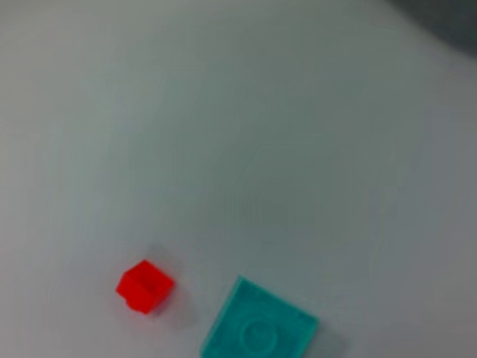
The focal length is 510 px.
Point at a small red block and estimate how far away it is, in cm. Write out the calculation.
Location: (144, 286)
Edges: (127, 303), (160, 269)
Apparent size = √((160 − 127)² + (303 − 269)²) = 47 px
Real size ≈ 1.8 cm
Distance from the camera = focal length × real size / apparent size = 510 × 1.8 / 47 = 19.5 cm
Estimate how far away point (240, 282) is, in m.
0.20
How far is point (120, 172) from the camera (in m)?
0.22
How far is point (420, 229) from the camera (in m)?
0.20
